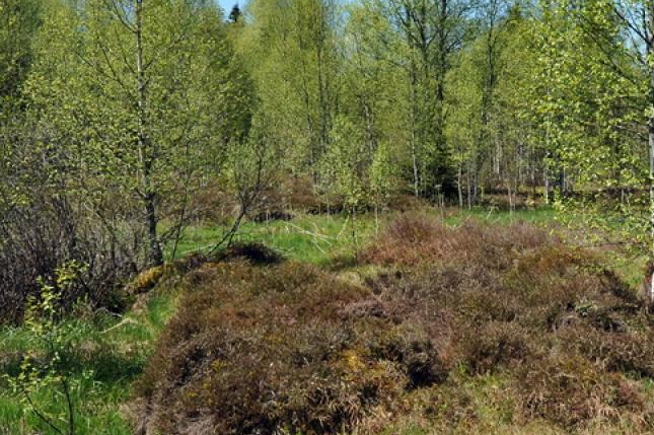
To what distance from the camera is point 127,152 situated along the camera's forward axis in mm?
14705

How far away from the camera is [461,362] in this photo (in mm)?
8065

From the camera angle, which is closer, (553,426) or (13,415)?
(553,426)

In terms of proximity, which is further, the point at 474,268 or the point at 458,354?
the point at 474,268

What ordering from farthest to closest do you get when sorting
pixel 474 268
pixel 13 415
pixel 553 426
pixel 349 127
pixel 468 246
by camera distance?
1. pixel 349 127
2. pixel 468 246
3. pixel 474 268
4. pixel 13 415
5. pixel 553 426

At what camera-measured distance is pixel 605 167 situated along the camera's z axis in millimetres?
8803

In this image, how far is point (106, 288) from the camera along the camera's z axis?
45.3 feet

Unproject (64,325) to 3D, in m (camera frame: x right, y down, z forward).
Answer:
(-3.00, 1.30, 8.98)

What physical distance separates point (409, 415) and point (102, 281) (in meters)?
8.49

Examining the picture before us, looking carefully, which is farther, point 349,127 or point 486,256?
point 349,127

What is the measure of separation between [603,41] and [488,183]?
25.8m

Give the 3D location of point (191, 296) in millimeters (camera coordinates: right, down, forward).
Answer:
(-2026, 1277, 11549)

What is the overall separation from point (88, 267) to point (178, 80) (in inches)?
175

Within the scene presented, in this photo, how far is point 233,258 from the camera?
1411cm

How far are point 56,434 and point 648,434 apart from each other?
19.4ft

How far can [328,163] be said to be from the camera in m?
21.9

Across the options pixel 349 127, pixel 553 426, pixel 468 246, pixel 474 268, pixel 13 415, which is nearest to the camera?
pixel 553 426

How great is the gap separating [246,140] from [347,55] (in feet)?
21.1

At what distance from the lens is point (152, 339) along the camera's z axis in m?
10.9

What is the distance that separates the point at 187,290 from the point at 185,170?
132 inches

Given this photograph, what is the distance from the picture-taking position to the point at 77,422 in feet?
25.9

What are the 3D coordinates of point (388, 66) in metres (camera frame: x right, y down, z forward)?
(2.88, -6.53, 28.13)

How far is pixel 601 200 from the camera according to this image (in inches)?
357
